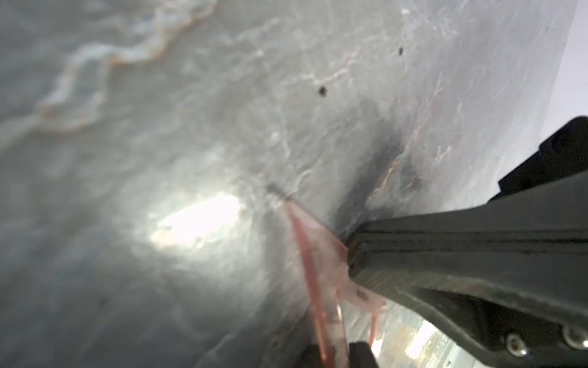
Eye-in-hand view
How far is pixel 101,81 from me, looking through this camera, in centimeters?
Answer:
approx. 4.0 cm
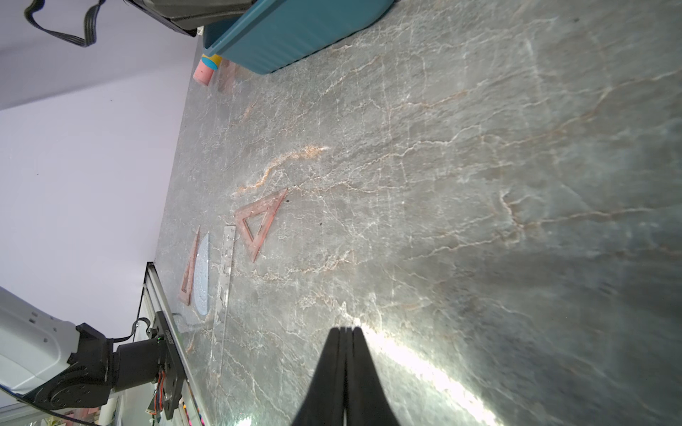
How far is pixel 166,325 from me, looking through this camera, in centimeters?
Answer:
approx. 44.5 cm
